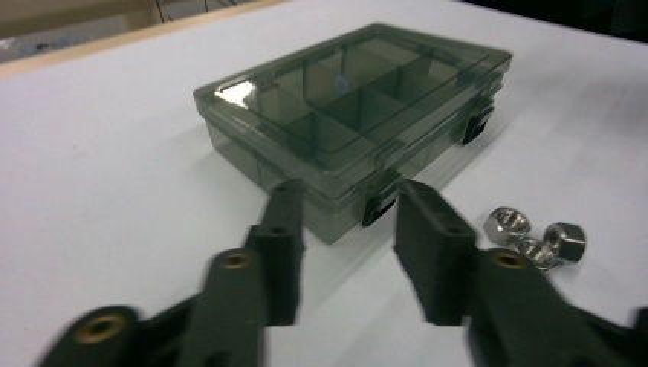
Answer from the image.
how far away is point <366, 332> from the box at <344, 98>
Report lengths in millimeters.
152 mm

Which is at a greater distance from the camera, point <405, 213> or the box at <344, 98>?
the box at <344, 98>

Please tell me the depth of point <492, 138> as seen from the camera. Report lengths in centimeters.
27.2 cm

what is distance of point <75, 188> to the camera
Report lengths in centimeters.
21.4 cm

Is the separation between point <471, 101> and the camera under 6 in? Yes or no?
no

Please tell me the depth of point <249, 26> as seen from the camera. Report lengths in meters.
0.424 m

